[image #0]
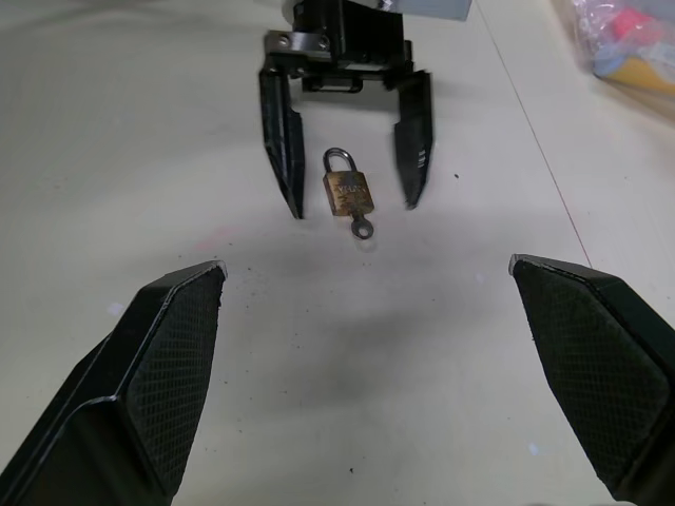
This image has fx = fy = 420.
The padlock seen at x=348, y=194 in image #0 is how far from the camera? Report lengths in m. 0.223 m
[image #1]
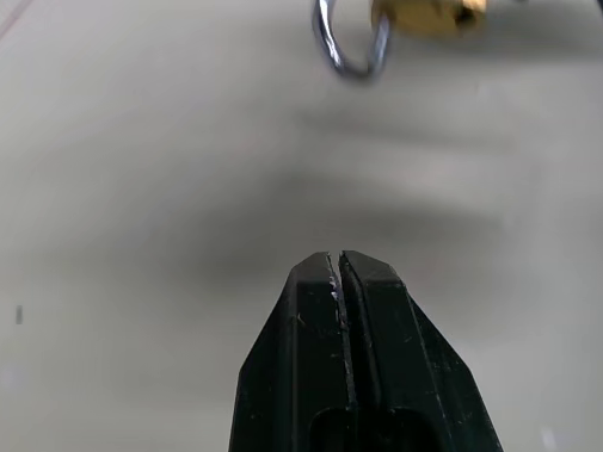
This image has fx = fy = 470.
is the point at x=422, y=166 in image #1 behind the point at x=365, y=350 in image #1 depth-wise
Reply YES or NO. YES
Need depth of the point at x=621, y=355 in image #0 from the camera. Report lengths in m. 0.065 m
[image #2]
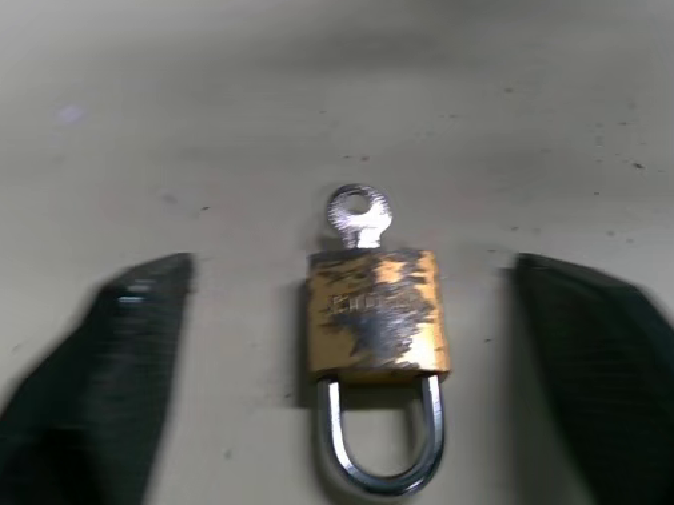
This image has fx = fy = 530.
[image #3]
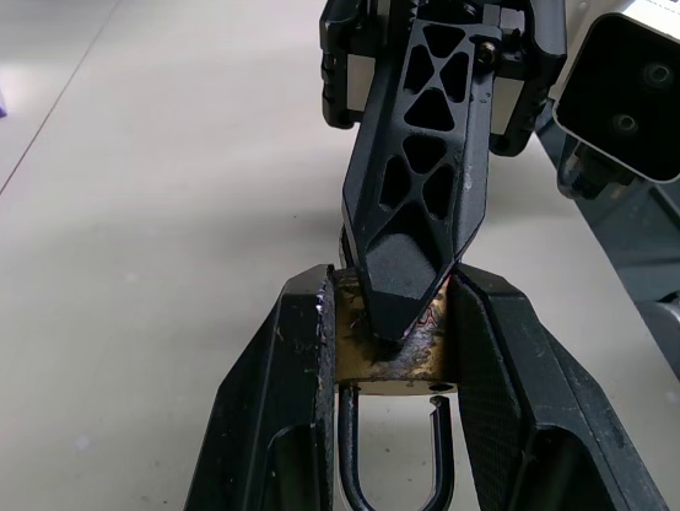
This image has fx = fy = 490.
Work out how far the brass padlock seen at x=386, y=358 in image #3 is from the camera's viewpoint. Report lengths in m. 0.084 m
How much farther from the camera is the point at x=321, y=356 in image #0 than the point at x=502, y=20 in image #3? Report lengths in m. 0.069 m
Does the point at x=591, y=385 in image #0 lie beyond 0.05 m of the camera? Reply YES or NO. YES
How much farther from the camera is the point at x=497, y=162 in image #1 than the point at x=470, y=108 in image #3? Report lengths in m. 0.126 m
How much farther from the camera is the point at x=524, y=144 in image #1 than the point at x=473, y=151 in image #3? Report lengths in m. 0.142 m
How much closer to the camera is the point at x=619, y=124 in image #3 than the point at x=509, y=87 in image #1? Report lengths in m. 0.136 m
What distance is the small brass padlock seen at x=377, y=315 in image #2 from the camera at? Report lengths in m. 0.087 m
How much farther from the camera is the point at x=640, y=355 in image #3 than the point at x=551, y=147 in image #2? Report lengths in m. 0.136 m
